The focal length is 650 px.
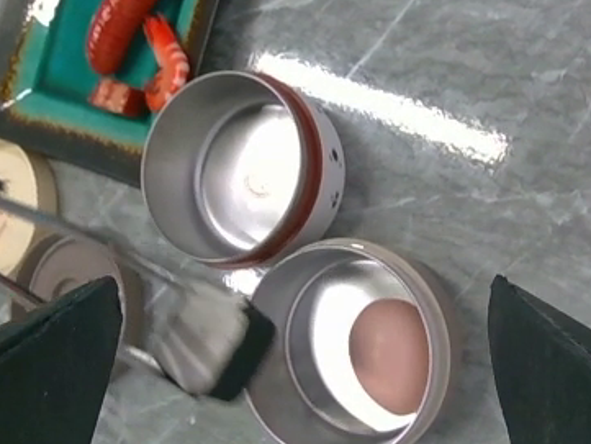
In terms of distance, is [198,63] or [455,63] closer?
[455,63]

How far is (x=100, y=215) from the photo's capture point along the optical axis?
0.48 m

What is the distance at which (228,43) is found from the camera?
0.44m

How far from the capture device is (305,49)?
41.0 centimetres

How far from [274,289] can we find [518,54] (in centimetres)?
18.6

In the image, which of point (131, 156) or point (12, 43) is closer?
point (131, 156)

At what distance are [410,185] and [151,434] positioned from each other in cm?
24.5

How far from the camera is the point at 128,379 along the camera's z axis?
0.46 metres

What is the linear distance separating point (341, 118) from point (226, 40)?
0.348 feet

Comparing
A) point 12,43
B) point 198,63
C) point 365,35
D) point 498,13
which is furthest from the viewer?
point 12,43

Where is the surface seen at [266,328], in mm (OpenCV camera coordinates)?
(-12, 45, 272)

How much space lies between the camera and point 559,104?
334 mm

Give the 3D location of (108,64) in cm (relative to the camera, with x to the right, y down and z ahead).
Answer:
(-13.0, -11.0, 45.4)

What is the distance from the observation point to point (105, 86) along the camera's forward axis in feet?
1.48

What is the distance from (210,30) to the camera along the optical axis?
41.6 centimetres

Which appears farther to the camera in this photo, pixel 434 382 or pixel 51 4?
pixel 51 4

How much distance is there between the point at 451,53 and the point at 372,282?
0.455 feet

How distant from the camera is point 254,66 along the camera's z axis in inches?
16.83

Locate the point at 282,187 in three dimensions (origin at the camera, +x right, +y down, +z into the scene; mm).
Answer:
(-8, -21, 402)

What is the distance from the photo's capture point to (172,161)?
1.342ft

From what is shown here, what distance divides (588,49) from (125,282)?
327 mm

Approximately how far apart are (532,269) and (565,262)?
0.66 inches

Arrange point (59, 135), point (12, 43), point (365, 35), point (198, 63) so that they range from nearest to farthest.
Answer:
point (365, 35), point (198, 63), point (59, 135), point (12, 43)
